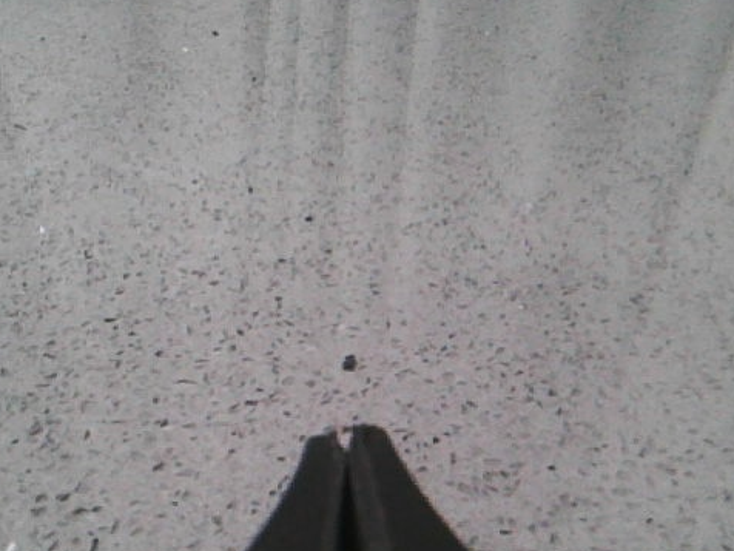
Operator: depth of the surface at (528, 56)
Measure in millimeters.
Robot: Approx. 372 millimeters
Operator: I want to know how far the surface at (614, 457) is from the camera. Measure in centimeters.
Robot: Approx. 17.5 centimeters
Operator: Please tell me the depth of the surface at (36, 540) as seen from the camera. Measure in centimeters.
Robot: Approx. 15.1 centimeters
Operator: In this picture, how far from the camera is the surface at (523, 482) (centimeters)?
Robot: Approx. 16.8 centimeters
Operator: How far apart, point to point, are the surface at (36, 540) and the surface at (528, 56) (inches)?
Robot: Approx. 12.2 inches
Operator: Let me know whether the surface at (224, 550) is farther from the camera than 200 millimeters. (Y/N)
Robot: N
